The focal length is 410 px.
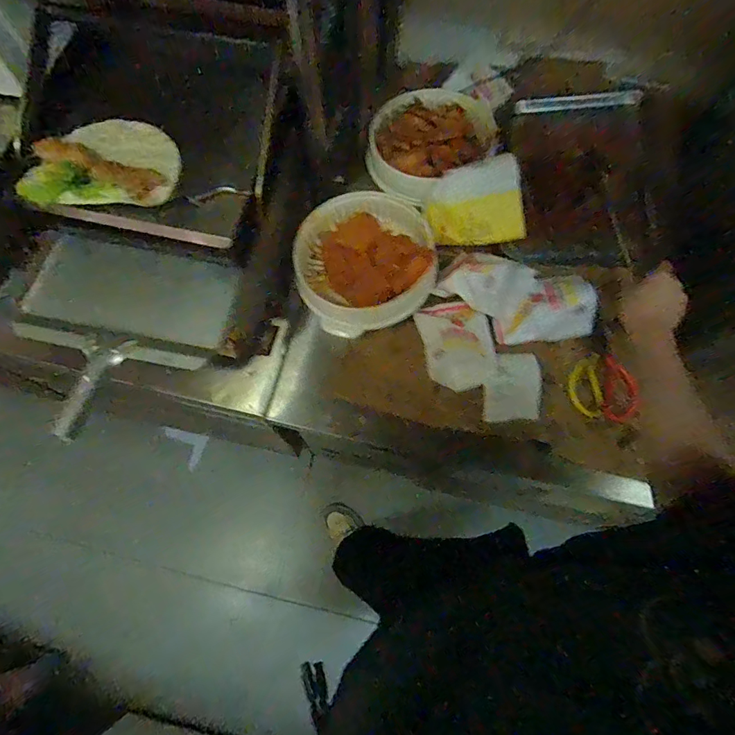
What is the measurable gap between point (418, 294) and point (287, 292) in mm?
213

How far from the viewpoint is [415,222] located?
64.0 centimetres

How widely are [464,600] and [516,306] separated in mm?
409

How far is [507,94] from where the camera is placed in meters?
0.819

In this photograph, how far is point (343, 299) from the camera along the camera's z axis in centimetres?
64.8

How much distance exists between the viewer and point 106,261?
0.641 meters

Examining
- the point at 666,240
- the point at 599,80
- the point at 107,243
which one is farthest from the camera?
the point at 599,80

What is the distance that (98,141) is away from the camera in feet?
1.969

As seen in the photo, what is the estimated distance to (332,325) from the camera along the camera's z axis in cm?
62.1

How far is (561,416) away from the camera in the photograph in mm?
605

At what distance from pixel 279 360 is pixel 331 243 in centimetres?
21.0

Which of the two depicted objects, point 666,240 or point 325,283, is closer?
point 666,240

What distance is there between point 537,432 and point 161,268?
0.625 metres

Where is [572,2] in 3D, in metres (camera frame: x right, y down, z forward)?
(0.349, -0.621, 0.703)

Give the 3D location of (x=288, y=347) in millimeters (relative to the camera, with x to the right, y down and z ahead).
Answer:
(-131, -33, 681)

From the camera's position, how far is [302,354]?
68.3 centimetres

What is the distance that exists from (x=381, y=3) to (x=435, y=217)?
51.6cm

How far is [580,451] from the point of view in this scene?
0.586 metres

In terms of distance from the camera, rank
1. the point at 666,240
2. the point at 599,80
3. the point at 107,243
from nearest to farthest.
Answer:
the point at 666,240
the point at 107,243
the point at 599,80

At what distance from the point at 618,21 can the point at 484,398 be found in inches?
23.93

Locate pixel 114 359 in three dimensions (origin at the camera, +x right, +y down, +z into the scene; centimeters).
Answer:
(-33.6, -1.1, 54.9)

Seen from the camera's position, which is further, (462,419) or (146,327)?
(146,327)

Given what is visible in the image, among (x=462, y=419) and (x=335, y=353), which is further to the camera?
(x=335, y=353)
